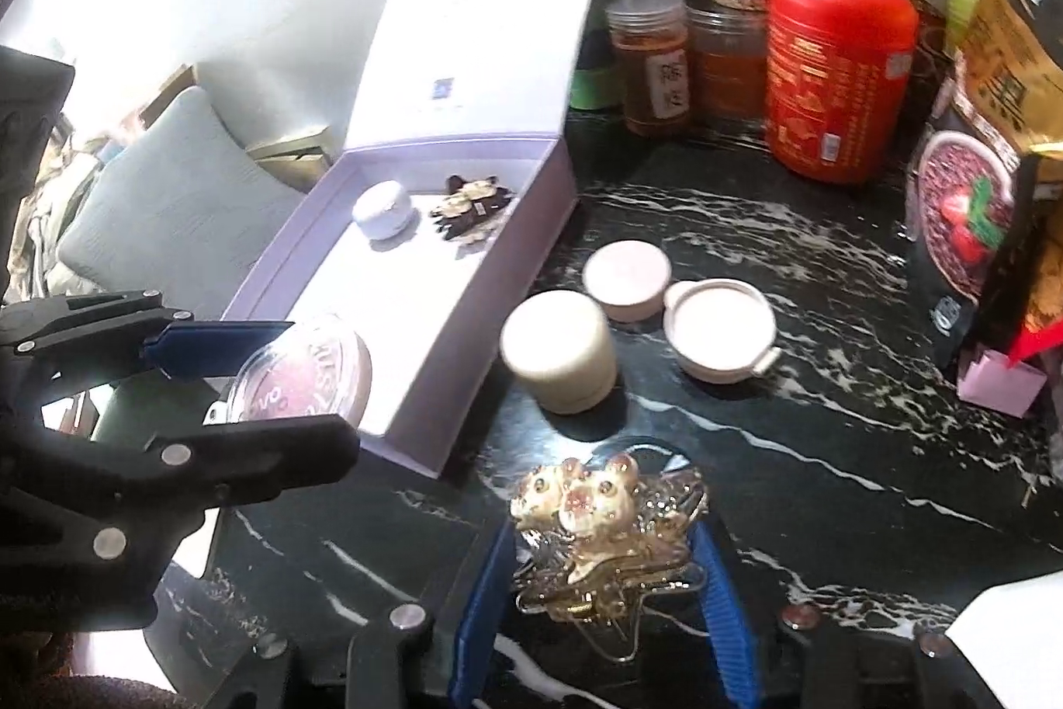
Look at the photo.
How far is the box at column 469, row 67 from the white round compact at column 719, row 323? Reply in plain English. About 27.3 centimeters apart.
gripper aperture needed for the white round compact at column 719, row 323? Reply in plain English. Best guess: 6.0 centimeters.
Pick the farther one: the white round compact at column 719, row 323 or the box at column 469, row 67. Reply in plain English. The box, it's more distant.
